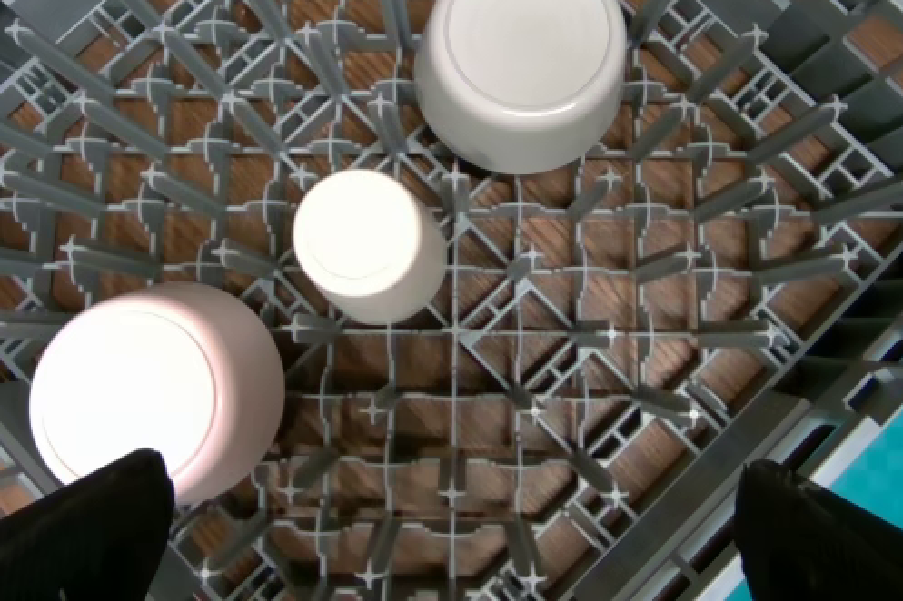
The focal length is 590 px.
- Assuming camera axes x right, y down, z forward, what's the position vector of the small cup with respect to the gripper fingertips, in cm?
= (-4.1, -4.7, 16.1)
